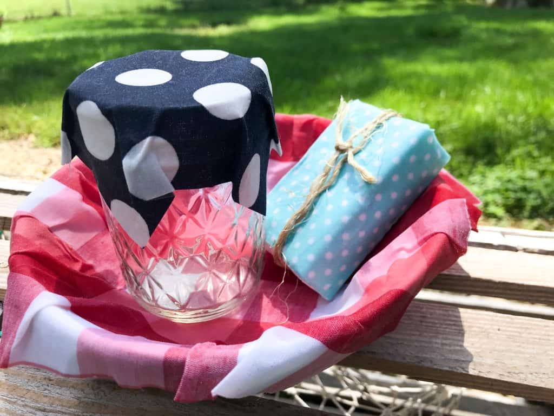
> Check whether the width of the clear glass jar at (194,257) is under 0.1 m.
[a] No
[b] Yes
[b]
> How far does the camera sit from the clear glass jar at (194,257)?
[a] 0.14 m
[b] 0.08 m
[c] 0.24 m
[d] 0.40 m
[d]
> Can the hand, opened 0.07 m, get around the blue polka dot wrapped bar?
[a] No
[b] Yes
[b]
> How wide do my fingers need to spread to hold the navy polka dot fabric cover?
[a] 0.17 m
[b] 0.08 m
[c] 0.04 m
[b]
